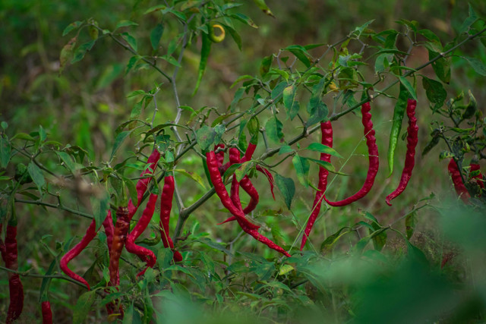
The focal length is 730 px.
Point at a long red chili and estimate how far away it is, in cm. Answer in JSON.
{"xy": [322, 180], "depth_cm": 76.6}
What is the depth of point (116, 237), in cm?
71.6
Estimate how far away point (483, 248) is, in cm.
42.2
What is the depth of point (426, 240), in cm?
75.5
